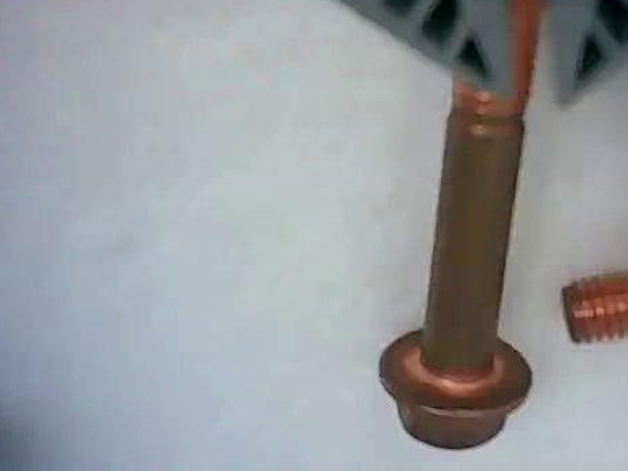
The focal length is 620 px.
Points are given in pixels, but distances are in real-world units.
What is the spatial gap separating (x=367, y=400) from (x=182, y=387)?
49mm

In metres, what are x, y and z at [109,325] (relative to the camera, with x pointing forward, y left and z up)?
(0.168, 0.054, -0.024)

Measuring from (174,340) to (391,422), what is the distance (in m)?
0.060

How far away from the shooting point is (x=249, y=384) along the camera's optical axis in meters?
0.164

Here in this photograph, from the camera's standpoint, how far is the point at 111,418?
167 mm

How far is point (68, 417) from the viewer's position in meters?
0.168

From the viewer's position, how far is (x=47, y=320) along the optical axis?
0.169 metres

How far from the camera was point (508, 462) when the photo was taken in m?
0.154

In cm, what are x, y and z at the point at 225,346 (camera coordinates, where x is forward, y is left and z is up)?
(16.5, 2.3, -2.9)

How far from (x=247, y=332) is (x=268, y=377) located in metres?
0.013

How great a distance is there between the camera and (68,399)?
16.8 centimetres

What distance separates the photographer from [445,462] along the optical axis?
155mm

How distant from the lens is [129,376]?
16.7 centimetres
